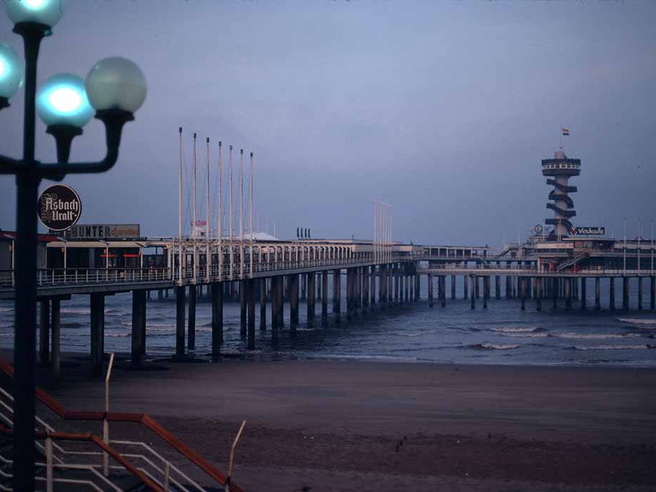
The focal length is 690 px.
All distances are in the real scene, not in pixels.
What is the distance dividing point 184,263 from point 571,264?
55.7 m

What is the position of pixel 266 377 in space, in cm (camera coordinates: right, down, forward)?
(-240, 513, 2679)

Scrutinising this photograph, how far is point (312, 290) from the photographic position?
55427mm

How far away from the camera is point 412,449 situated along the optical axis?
15.2 m

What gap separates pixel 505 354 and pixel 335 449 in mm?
26284

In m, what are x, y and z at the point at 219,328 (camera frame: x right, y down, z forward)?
(-5.64, 4.26, 35.44)

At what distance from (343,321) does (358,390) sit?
3816cm

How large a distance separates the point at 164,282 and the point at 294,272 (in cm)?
2113

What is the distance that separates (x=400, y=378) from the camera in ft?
86.9

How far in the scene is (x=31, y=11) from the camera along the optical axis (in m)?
3.84

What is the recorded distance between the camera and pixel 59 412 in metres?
6.92

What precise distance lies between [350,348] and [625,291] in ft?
147

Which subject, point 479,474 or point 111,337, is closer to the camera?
point 479,474

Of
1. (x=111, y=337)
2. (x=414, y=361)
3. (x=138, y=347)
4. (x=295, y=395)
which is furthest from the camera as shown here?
(x=111, y=337)

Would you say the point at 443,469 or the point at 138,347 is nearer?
the point at 443,469

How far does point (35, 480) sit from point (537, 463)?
1029 cm

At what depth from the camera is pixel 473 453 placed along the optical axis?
14.9 metres

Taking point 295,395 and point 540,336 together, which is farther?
point 540,336

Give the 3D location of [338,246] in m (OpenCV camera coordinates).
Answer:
(1.14, 0.08, 76.39)

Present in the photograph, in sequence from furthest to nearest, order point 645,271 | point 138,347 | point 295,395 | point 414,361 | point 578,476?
point 645,271 → point 414,361 → point 138,347 → point 295,395 → point 578,476

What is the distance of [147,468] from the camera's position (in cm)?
1242

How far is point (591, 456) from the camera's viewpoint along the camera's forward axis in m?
14.9

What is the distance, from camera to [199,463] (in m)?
6.90
